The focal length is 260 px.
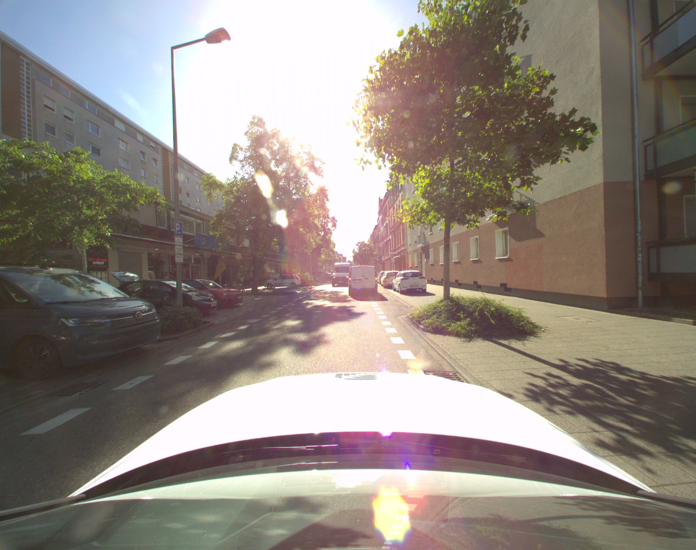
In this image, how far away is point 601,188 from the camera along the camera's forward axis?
295 inches

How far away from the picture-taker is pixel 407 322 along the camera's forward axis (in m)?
7.87

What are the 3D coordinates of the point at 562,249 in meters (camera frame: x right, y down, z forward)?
(7.21, -0.81, 8.96)

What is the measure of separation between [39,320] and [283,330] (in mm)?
4309

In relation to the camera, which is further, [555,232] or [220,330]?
[555,232]

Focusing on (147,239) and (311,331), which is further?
(147,239)

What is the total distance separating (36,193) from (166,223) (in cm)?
1564

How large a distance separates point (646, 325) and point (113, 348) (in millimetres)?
10892

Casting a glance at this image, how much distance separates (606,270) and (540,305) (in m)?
2.25

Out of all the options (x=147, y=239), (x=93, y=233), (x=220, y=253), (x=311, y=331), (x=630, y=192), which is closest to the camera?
(x=311, y=331)

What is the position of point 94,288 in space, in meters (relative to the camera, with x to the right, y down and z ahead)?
(-5.64, 0.32, 5.69)

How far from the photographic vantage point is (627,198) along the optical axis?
24.3 ft

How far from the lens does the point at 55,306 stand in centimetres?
438

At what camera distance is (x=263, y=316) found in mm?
9844

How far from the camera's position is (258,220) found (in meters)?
17.2

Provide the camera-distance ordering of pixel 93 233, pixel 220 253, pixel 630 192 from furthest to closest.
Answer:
pixel 220 253 > pixel 93 233 > pixel 630 192

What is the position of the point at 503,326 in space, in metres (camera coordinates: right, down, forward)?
(3.50, 1.22, 6.04)

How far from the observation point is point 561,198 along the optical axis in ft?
29.3

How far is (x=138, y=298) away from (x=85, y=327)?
1461mm

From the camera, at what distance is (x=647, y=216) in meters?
7.44

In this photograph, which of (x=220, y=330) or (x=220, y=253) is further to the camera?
(x=220, y=253)

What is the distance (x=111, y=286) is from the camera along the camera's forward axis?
587cm

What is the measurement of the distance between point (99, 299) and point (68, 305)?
571 mm
